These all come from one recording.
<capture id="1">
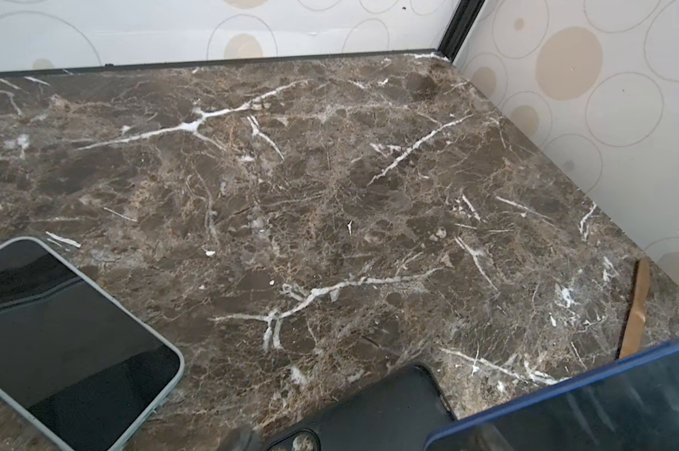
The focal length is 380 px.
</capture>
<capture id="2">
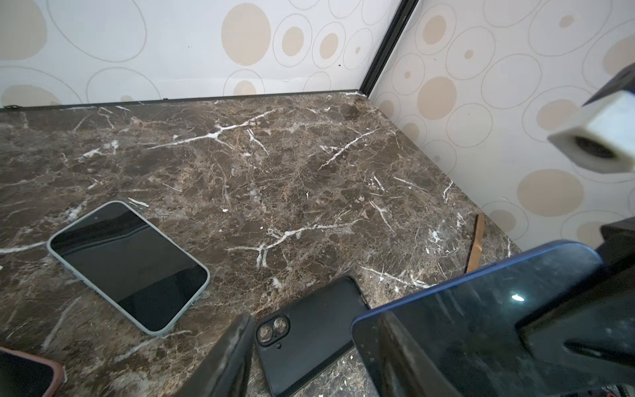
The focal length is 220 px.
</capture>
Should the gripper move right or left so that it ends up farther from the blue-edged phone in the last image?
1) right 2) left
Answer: 1)
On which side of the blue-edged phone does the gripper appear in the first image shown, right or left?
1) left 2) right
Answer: 2)
